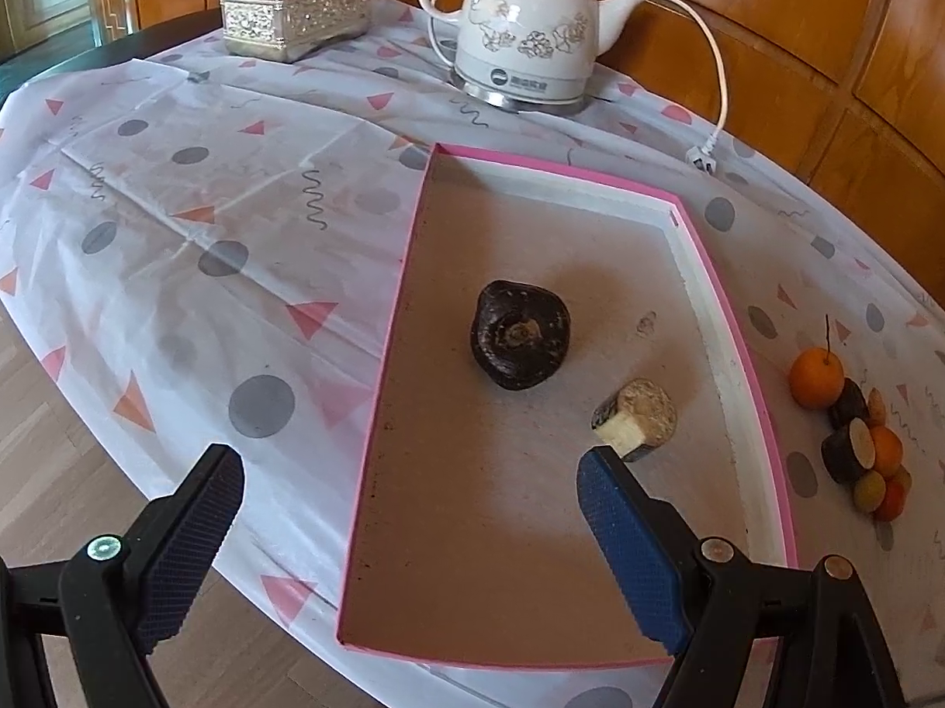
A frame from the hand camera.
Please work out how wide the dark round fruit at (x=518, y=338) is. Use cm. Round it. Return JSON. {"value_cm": 5}
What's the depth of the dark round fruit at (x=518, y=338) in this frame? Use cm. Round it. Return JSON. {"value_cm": 21}
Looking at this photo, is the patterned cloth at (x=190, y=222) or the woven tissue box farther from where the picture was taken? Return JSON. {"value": "woven tissue box"}
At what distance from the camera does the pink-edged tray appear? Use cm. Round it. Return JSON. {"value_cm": 16}
